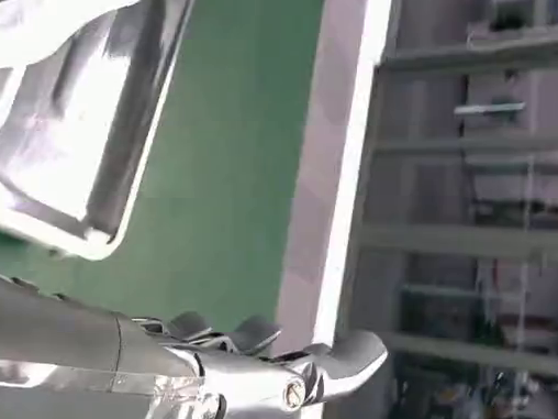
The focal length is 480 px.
the shiny steel tray at [85, 127] z distance from camera (cm):
27.8
the green tabletop at [243, 161] to the spot at [471, 365] dist (cm):
230.9
point-to-point distance the spot at [111, 280]–the spot at [324, 149] (cm):
224.6
viewer distance to the green tabletop at [243, 161] (cm):
59.4
more remote of the spot at [140, 243] and the spot at [471, 365]:
spot at [471, 365]
range to the spot at [234, 263] (cm):
58.6
